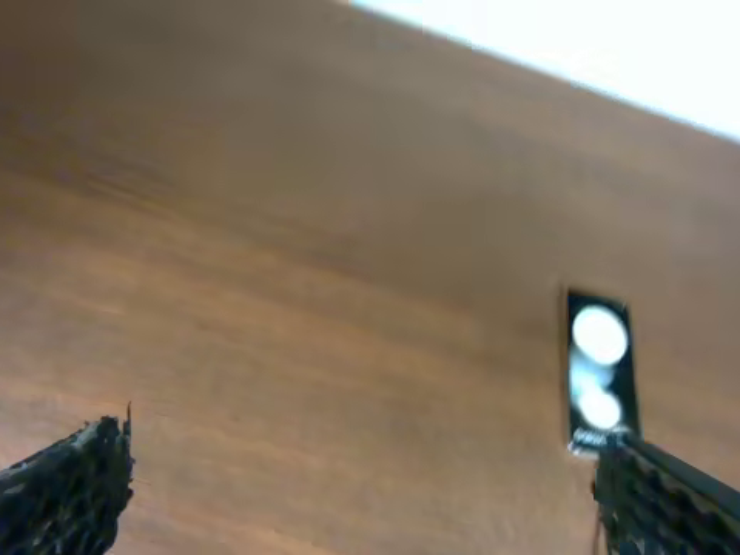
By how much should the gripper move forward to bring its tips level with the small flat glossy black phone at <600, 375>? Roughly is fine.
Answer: 295 millimeters
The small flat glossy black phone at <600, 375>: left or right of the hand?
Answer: right
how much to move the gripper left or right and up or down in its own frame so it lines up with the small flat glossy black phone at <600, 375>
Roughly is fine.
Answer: 205 millimeters right and 203 millimeters down
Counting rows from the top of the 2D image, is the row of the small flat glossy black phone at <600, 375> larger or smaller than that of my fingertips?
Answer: smaller
